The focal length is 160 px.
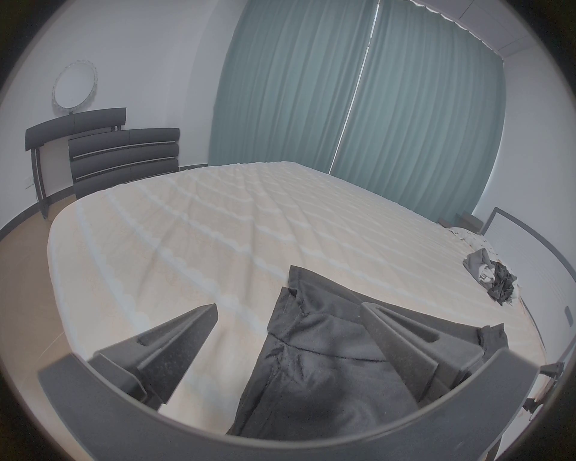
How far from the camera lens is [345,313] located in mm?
151

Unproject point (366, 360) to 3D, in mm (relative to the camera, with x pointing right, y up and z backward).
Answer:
(79, -129, -116)

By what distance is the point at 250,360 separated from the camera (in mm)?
107

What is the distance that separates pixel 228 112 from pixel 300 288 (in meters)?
2.181

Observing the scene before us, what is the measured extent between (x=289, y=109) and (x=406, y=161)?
1.283 metres

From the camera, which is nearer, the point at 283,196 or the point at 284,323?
the point at 284,323

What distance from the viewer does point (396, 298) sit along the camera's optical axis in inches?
8.36

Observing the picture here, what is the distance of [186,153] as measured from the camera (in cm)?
158.8

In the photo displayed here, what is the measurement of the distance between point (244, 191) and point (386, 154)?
4.904 feet

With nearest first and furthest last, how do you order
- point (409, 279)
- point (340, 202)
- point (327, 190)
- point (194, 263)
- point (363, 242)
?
point (194, 263), point (409, 279), point (363, 242), point (340, 202), point (327, 190)

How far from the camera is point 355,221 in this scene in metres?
0.449

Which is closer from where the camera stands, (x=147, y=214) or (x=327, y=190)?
(x=147, y=214)

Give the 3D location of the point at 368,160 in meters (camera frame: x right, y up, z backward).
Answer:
(0.795, 0.688, -1.337)

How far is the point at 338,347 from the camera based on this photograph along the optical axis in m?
0.123

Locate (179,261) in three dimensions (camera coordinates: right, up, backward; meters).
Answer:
(-0.135, -0.039, -0.169)

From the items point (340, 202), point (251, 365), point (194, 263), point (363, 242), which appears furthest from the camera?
point (340, 202)

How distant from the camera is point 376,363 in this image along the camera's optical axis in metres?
0.115

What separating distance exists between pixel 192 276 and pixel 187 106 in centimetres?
207.4

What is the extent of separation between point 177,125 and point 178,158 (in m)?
0.395

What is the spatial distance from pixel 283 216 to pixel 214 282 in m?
0.210

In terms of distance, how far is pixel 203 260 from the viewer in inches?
7.27

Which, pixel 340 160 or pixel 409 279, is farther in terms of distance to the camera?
pixel 340 160

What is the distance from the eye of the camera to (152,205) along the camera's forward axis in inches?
9.59
